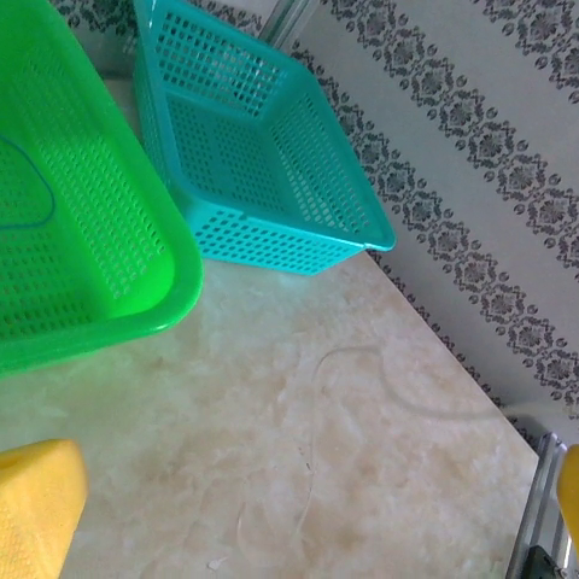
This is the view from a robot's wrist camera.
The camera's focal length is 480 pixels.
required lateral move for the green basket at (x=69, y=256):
Left
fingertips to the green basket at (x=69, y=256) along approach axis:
28.6 centimetres
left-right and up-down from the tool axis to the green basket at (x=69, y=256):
20.4 centimetres to the left / 6.9 centimetres down
